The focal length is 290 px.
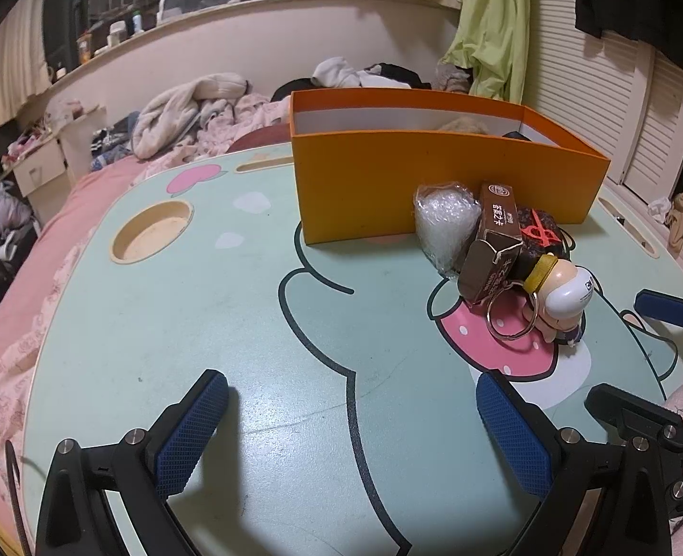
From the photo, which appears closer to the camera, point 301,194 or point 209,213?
point 301,194

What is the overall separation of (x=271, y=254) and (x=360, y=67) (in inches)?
51.71

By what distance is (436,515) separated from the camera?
7.3cm

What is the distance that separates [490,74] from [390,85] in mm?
386

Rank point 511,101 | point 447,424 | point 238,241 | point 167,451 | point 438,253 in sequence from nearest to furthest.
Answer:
point 167,451 < point 447,424 < point 438,253 < point 238,241 < point 511,101

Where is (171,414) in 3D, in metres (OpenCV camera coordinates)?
(-0.054, 0.042, 0.073)

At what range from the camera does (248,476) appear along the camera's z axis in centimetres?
8.4

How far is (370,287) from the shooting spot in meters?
0.148

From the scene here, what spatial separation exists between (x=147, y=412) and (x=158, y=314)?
2.22 inches

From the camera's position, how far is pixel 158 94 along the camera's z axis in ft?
3.097

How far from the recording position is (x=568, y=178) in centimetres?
15.7

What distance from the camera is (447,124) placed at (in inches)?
9.33

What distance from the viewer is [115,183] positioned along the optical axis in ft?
2.405

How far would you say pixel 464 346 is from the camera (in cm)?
12.2

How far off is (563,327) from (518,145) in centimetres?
10.7

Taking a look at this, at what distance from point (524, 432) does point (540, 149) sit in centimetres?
16.3

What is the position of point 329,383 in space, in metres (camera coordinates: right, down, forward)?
(-0.005, 0.042, 0.112)

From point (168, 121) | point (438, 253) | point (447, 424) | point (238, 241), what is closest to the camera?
point (447, 424)

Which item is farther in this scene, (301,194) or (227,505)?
(301,194)

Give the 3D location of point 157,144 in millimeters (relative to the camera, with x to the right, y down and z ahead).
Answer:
(-692, -503, 860)

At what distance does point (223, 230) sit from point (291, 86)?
3.365ft

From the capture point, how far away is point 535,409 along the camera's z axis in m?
0.069
